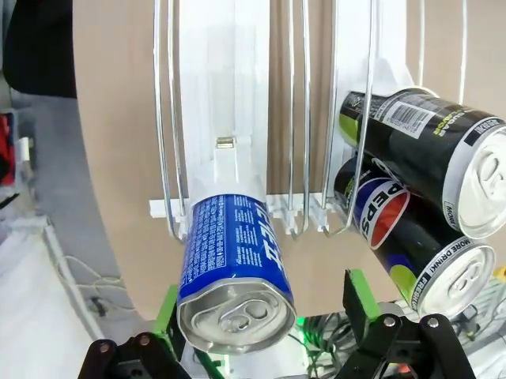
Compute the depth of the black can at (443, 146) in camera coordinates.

I'd say 100 millimeters.

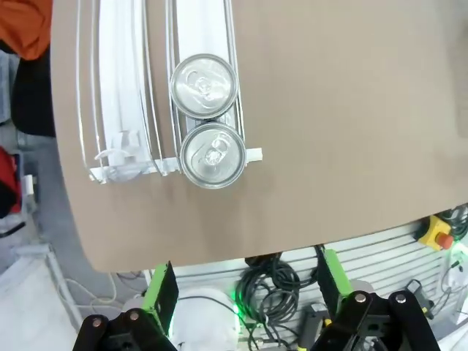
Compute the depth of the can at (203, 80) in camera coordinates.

I'd say 203 millimeters.

